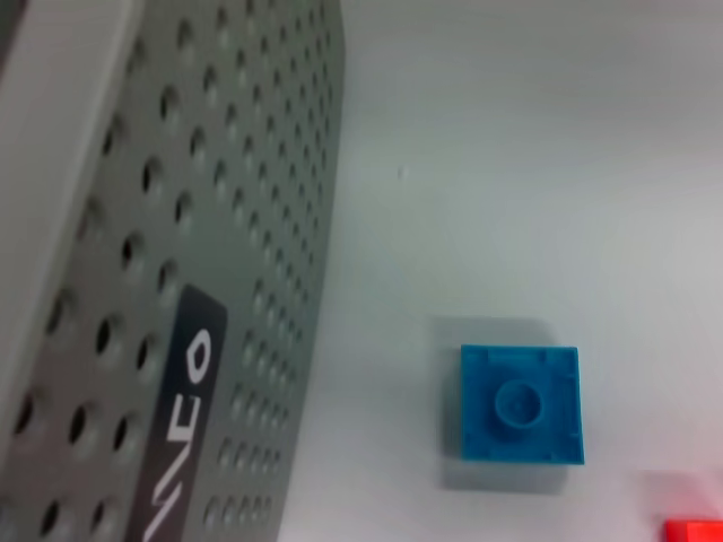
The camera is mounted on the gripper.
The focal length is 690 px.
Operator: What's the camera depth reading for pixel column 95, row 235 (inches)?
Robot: 2.8 in.
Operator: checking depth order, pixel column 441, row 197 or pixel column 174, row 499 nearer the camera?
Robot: Pixel column 174, row 499.
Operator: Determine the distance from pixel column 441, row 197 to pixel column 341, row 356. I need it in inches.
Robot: 2.4 in.
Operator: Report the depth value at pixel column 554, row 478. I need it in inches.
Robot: 7.6 in.
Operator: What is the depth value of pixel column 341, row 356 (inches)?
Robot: 8.3 in.
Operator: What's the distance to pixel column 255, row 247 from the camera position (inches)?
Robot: 5.2 in.
